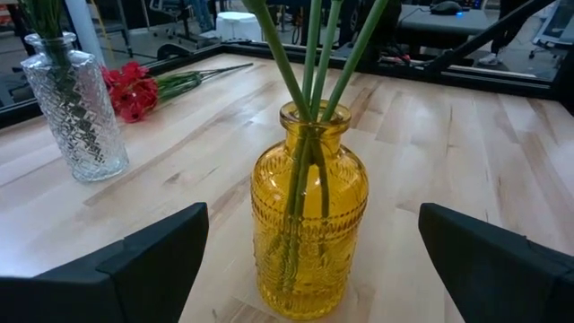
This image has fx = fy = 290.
For the yellow vase at (306, 215) and pixel (30, 126), which is farther from the camera?
pixel (30, 126)

Quick one: depth of pixel (117, 23)? I need it in cm.
363.1

How much distance separates the camera from pixel (195, 69)? I need it in cm.
61.9

please estimate depth for pixel (364, 140)
I need it in cm.
37.7

What depth does the camera see pixel (415, 74) at? I need it in cm.
59.3

